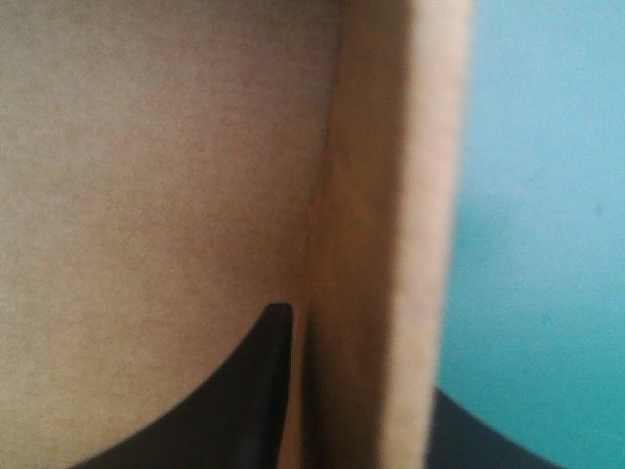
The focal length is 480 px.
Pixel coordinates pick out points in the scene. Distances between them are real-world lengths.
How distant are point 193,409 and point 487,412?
0.387ft

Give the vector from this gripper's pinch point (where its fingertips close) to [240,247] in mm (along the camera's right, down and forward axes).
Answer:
(-22, -22, 18)

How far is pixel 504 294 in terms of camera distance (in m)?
0.148

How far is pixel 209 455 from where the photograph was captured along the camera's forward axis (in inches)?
2.39

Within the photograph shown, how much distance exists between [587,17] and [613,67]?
15 mm

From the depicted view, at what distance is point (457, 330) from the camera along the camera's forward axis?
0.497 feet

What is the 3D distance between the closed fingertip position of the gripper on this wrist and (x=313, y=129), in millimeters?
55

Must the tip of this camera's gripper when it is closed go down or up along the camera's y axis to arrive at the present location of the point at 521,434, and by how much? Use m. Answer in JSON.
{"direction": "down", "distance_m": 0.040}

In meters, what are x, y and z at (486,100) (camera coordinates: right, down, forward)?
(0.049, -0.031, 0.135)

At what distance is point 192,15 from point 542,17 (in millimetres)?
92

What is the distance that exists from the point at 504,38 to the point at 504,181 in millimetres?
39

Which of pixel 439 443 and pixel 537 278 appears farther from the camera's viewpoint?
pixel 537 278

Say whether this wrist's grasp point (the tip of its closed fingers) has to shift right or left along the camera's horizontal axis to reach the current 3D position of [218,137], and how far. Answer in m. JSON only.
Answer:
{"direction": "left", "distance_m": 0.027}

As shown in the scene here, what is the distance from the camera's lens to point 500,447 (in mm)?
65

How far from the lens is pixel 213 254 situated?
141mm

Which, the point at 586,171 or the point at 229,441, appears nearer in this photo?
the point at 229,441

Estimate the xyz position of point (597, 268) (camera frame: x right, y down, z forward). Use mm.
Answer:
(85, 17, 144)

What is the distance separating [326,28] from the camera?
126 millimetres

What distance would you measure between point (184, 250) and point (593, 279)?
12.2 centimetres

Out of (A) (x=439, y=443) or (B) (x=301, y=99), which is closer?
(A) (x=439, y=443)

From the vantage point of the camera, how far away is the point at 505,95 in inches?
5.29

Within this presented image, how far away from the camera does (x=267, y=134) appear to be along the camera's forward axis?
132 millimetres

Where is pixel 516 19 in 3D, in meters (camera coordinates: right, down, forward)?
(0.054, -0.051, 0.130)

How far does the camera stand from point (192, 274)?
14.3 cm
